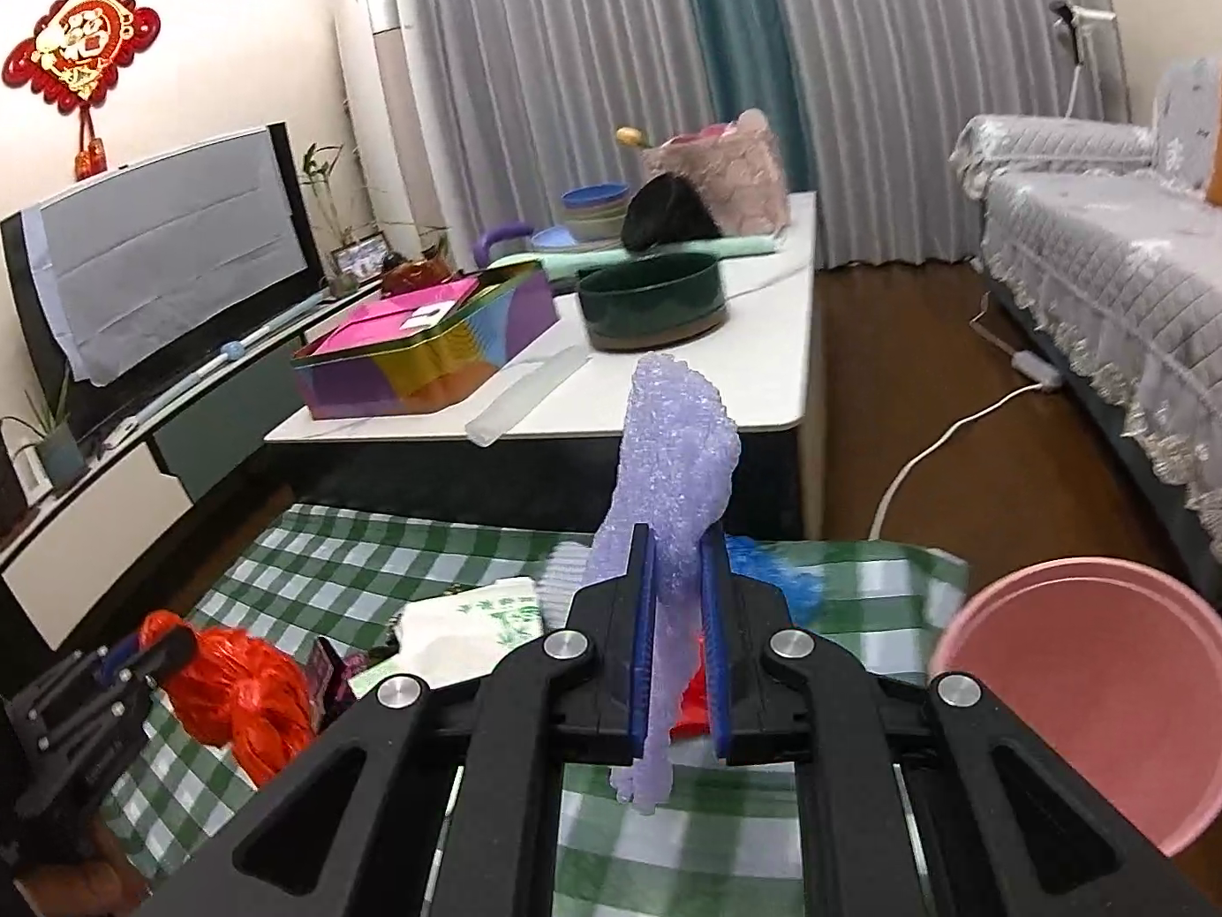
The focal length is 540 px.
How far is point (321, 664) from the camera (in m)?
0.269
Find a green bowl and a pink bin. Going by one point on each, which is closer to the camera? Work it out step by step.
Green bowl: pixel (649, 302), depth ≈ 46.8 cm
Pink bin: pixel (1105, 654), depth ≈ 31.3 cm
Comparison: 31.3 < 46.8
Closer to the camera: pink bin
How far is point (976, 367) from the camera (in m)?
1.185
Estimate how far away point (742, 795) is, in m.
0.219
